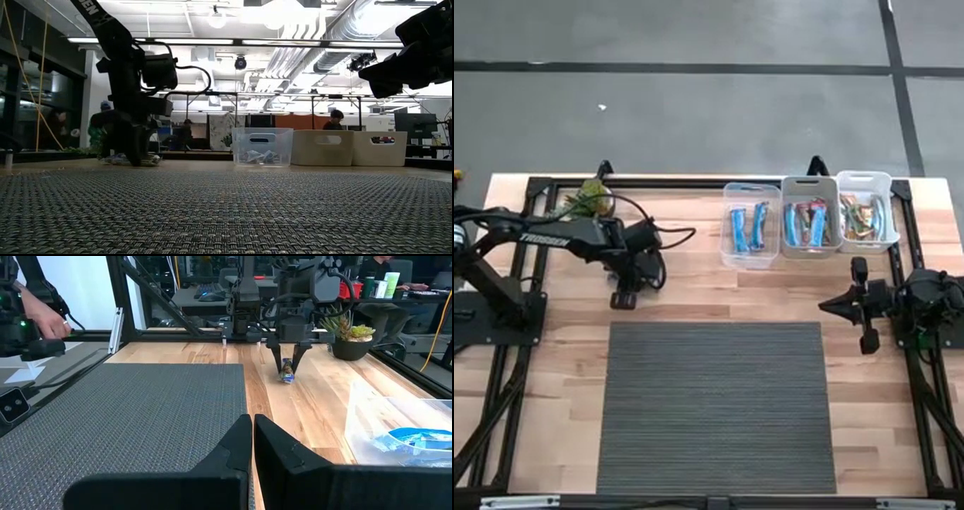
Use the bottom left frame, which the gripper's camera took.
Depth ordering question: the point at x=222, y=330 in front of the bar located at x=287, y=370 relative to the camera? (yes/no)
No.
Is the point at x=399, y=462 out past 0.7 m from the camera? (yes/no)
No.
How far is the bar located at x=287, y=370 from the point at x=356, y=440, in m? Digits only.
0.198
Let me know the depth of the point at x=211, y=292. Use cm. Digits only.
114.5
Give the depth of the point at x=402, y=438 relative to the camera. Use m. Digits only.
0.295
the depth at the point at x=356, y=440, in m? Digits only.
0.325
